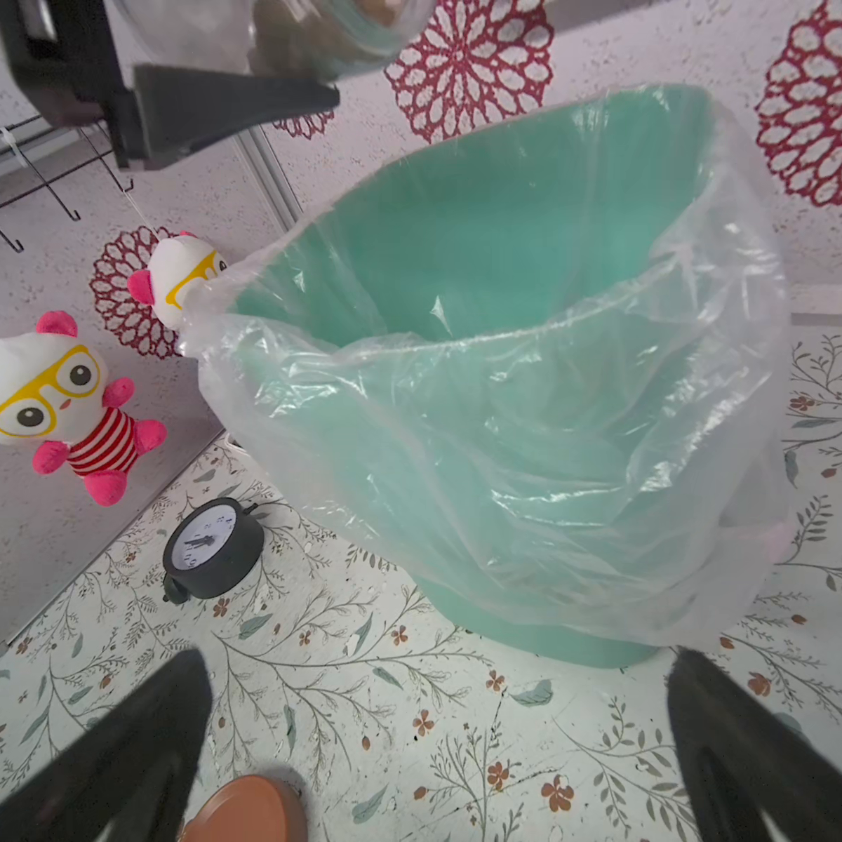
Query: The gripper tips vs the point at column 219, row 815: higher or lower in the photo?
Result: higher
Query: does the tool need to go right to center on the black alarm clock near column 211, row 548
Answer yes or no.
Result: no
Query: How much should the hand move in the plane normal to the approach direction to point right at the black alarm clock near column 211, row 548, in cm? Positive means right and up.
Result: [-22.8, -23.1]
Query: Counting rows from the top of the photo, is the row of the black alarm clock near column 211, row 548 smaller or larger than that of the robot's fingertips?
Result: smaller
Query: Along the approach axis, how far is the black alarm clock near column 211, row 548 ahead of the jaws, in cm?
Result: 29.4
